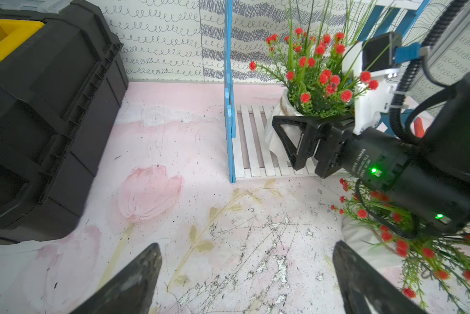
gripper approach distance the white pot at (359,234) ... 5.4 in
left or right from the jaws to the white pot at (359,234) ... right
